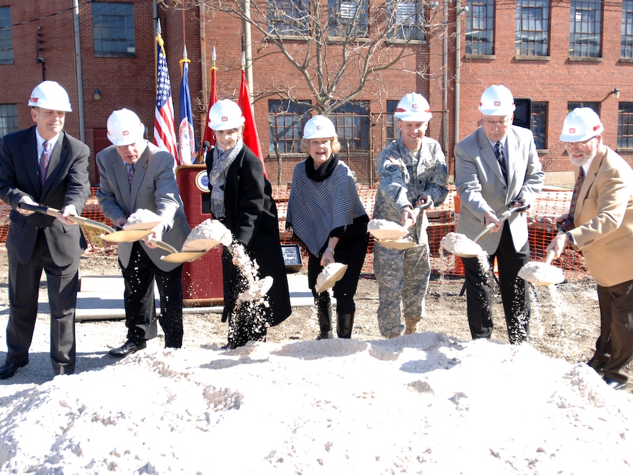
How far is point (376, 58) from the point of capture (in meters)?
19.0

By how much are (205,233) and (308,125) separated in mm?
1119

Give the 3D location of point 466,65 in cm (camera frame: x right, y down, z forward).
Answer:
(496, -568, 2045)

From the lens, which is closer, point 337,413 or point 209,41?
point 337,413

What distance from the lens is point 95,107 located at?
20.7 metres

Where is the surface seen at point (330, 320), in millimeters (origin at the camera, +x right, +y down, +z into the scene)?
(105, 614, 4605)

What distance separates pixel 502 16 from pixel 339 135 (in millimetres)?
7089

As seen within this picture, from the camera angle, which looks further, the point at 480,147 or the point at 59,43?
the point at 59,43

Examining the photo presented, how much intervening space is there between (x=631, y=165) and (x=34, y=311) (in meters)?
23.4

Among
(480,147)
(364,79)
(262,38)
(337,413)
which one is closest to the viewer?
(337,413)

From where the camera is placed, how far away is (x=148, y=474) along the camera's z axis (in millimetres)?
2478

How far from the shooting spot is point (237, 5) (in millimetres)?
12490

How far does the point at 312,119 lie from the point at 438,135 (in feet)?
54.1

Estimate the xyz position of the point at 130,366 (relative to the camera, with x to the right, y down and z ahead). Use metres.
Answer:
(-1.10, 0.77, 3.71)

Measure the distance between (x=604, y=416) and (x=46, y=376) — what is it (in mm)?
3527

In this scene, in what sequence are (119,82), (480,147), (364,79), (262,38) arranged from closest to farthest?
(480,147) → (364,79) → (262,38) → (119,82)

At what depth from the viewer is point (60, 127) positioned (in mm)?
4284

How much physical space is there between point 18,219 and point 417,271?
276cm

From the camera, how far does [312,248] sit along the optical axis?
4.50 m

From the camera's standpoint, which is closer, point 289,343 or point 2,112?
point 289,343

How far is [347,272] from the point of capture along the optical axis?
14.6 ft

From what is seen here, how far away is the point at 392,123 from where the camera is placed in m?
19.9

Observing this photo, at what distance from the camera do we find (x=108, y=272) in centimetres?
857
